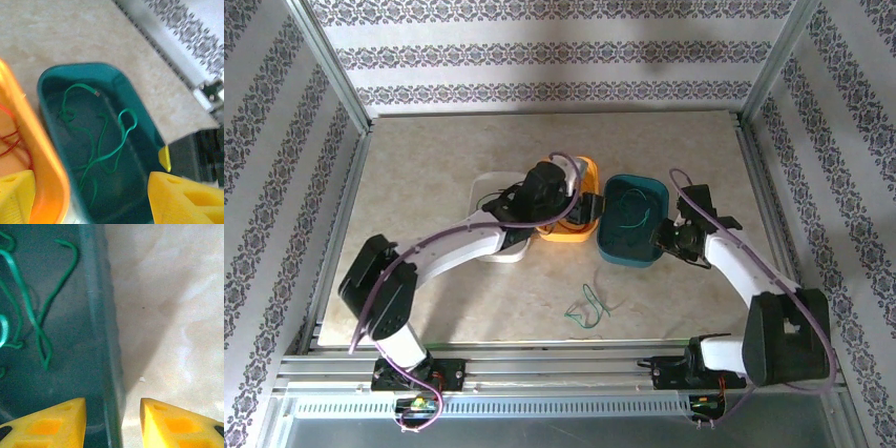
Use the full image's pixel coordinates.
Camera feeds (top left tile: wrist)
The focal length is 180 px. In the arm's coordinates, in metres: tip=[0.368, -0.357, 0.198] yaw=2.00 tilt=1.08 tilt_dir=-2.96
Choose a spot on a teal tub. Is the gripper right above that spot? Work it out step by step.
Teal tub: pixel (140, 107)
Spot straight below the gripper: (33, 209)
Offset right in the picture ≈ 0.139 m
Offset up in the picture ≈ 0.153 m
Picture right, in the arm's axes = (cos(yaw), sin(yaw)) = (cos(2.00), sin(2.00)) = (-0.416, 0.909)
Picture up, in the arm's axes = (-sin(yaw), cos(yaw)) = (-0.909, -0.416)
Move = offset right · picture right + offset up · picture up = 0.139 · (-0.416, 0.909) + 0.153 · (-0.909, -0.416) = (-0.197, 0.063) m
Goal = tip + move = (0.368, -0.357) + (-0.197, 0.063) = (0.171, -0.294) m
Distance to move = √((-0.197)² + 0.063²) = 0.207 m
Lined up (within 0.02 m)? 0.207 ≥ 0.02, so no
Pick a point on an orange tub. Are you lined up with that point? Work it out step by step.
Orange tub: pixel (39, 144)
Spot straight below the gripper: (33, 209)
Offset right in the picture ≈ -0.011 m (as if seen from straight overhead; perspective puts the point's pixel right of the landing spot)
Offset up in the picture ≈ 0.067 m
Picture right, in the arm's axes = (cos(yaw), sin(yaw)) = (cos(2.00), sin(2.00)) = (-0.416, 0.909)
Picture up, in the arm's axes = (-sin(yaw), cos(yaw)) = (-0.909, -0.416)
Move = offset right · picture right + offset up · picture up = -0.011 · (-0.416, 0.909) + 0.067 · (-0.909, -0.416) = (-0.056, -0.038) m
Goal = tip + move = (0.368, -0.357) + (-0.056, -0.038) = (0.312, -0.395) m
Distance to move = √((-0.056)² + (-0.038)²) = 0.068 m
Lined up (within 0.02 m)? 0.068 ≥ 0.02, so no
